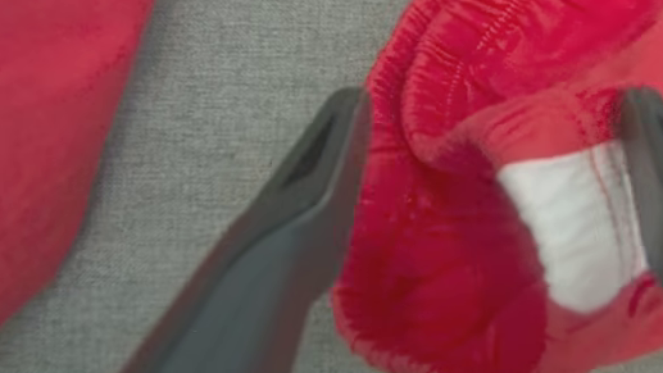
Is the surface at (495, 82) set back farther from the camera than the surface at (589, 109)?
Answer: yes
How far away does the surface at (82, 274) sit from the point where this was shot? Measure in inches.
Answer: Maybe 7.2 in.
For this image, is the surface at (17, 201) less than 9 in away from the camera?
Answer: yes
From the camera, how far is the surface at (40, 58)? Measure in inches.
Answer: 6.1 in or so.
